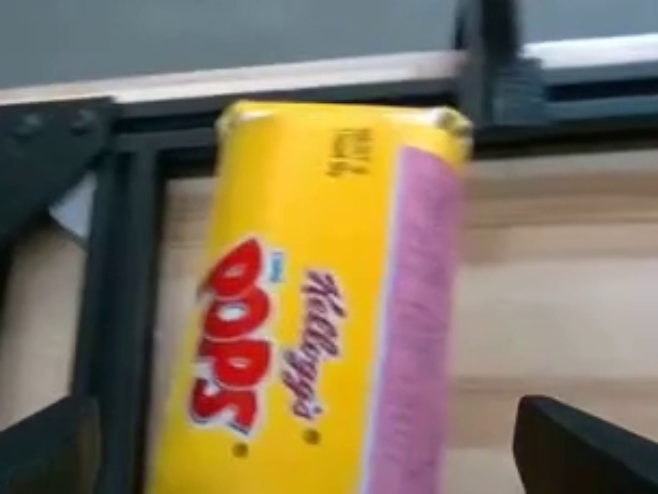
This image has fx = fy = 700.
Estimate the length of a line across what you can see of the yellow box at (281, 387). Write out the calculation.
Actual size ≈ 3.3 cm
Edges: (174, 380), (443, 398)
Size in pixels = √((443 - 174)² + (398 - 380)²) = 270 px
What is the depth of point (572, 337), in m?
0.204
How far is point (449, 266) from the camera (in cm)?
8.5
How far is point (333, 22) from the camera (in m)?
1.294
